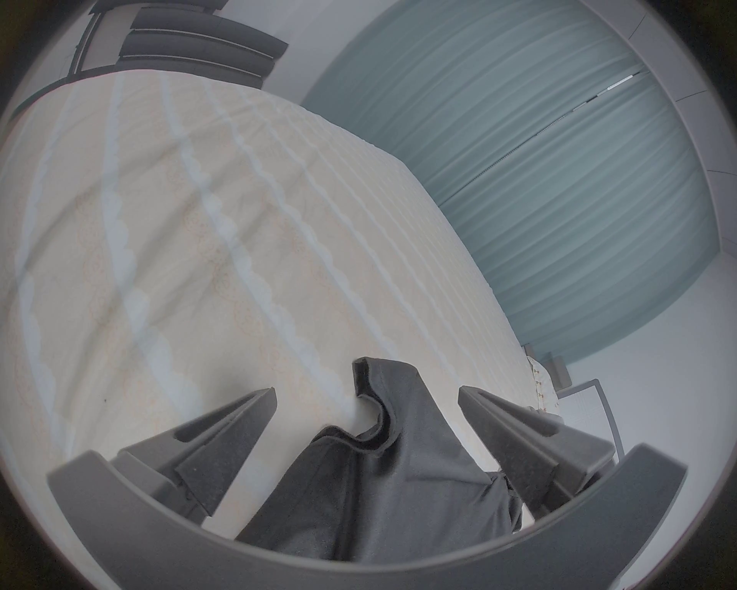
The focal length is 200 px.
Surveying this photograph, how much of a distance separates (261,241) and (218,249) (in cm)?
3.6

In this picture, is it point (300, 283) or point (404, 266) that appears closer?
point (300, 283)

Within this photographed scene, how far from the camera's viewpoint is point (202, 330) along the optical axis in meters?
0.091

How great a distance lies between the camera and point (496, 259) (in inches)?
48.70

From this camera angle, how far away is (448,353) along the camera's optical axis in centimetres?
27.9

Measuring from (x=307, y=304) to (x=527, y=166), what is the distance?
60.55 inches

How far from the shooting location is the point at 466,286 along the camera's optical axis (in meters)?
0.562

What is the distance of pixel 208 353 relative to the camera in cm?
8.9

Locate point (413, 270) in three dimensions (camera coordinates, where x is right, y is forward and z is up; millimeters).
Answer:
(76, 323, 39)

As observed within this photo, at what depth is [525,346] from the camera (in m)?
1.372

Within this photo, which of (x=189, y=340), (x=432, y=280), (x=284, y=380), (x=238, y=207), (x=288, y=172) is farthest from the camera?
(x=432, y=280)

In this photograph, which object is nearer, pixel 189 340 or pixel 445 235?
pixel 189 340

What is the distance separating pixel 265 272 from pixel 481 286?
87.1cm

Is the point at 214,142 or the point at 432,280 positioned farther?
the point at 432,280

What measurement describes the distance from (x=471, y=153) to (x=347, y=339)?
1.476 meters

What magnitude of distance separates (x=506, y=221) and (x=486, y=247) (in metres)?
0.223

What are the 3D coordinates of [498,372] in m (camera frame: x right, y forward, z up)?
(0.337, 0.436, -0.199)

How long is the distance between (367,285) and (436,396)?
15.2 cm

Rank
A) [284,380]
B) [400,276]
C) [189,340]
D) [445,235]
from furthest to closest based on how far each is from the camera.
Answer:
[445,235]
[400,276]
[284,380]
[189,340]

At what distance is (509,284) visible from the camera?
1.250 m

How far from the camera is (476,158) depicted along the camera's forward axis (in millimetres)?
1042

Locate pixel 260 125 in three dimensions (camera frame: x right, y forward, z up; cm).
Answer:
(-16.2, 22.1, 25.7)

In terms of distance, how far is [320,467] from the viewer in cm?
9.3
